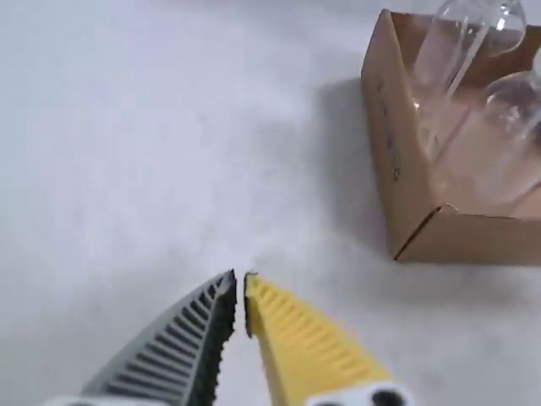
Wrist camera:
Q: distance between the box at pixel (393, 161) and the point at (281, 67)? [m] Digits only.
0.119
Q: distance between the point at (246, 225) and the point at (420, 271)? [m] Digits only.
0.094
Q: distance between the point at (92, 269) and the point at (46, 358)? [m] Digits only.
0.042
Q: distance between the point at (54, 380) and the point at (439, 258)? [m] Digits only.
0.186
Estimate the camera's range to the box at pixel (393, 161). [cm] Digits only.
20.6
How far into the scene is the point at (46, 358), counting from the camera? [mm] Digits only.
162
